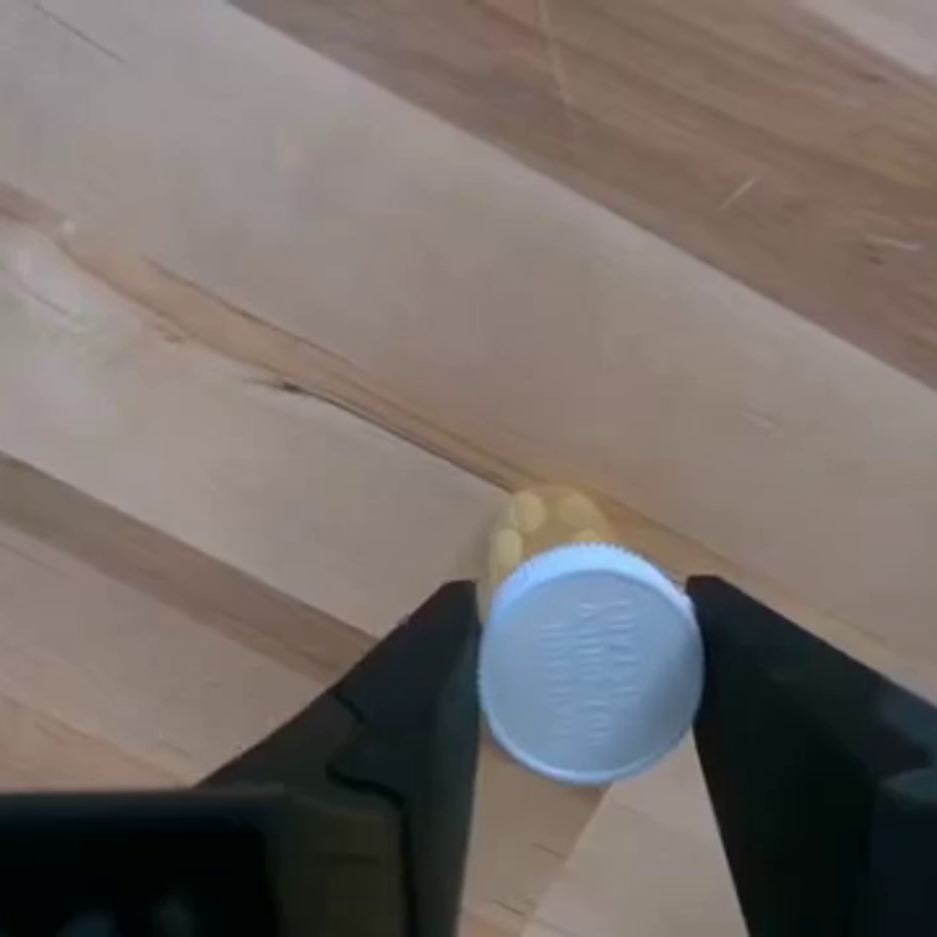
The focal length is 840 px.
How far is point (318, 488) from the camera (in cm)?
15.6
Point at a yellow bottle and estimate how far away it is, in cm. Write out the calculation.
Pixel: (589, 665)
Edge pixels: (482, 633), (698, 633)
Apparent span = 698 - 482 = 216 px
Actual span ≈ 2.3 cm
Distance from the camera = focal length × actual span / apparent span = 840 × 2.3 / 216 = 8.9 cm
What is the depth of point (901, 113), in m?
0.14
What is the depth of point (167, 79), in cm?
14.2
